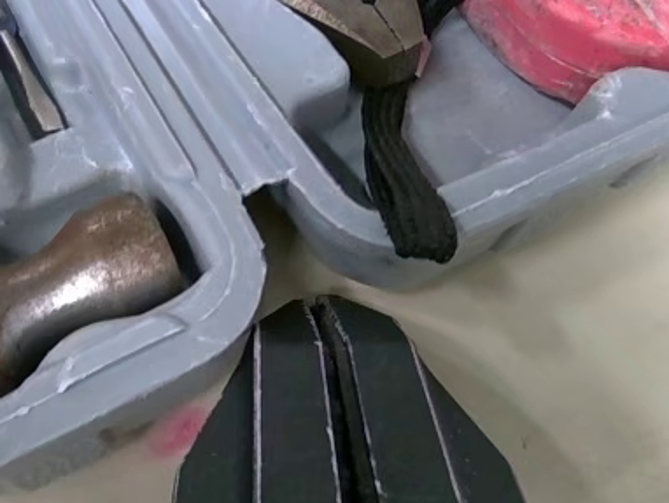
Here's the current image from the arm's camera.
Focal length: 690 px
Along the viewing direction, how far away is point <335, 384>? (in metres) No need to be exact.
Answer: That's 0.08 m.
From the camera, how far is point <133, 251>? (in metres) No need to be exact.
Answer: Point <133, 251> sits about 0.09 m away.
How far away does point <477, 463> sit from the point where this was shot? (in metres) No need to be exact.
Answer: Maybe 0.07 m.
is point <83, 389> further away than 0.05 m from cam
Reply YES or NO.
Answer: YES.
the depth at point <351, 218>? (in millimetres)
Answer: It's roughly 92 mm from the lens.
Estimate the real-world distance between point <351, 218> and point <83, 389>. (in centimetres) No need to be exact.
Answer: roughly 4 cm
